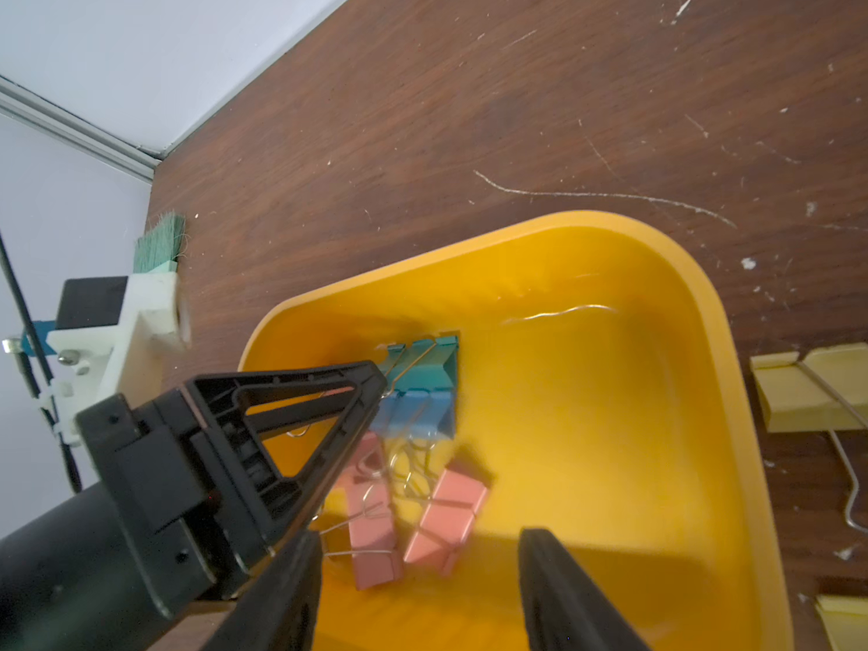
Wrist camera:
The gap between the jaw tips and the bright yellow plastic storage box seen at (608, 425) is about 12.8 cm.
Distance from the claw tips to the pink clip seen at (457, 500) is estimated at 11.4 cm.
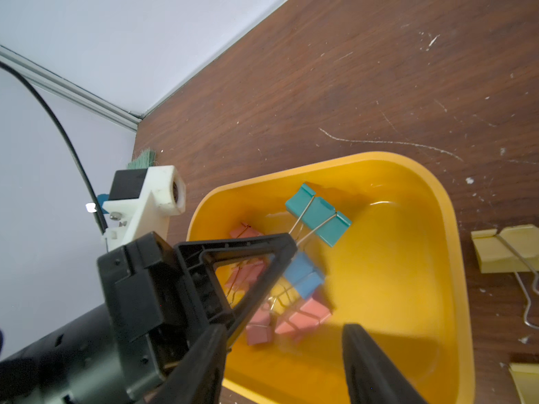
The gap between the jaw tips and the bright yellow plastic storage box seen at (392, 266) is about 14.0 cm.
